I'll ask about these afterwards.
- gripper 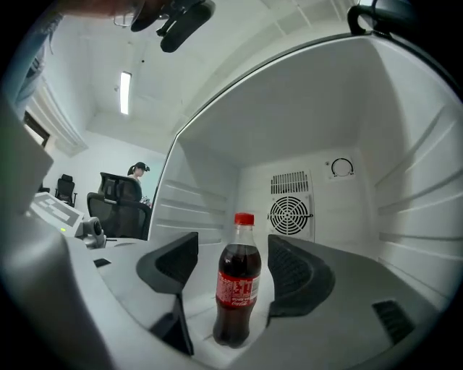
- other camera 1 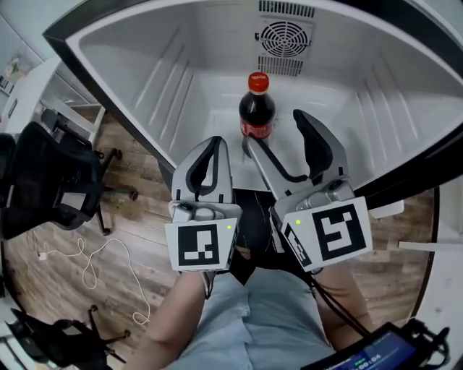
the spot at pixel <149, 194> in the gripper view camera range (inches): 113.9
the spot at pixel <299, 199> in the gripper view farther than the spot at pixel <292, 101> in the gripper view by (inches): 3.4
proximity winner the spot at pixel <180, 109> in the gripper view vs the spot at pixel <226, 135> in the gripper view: spot at pixel <226, 135> in the gripper view
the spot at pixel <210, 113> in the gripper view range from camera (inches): 6.7
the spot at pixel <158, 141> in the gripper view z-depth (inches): 133.0
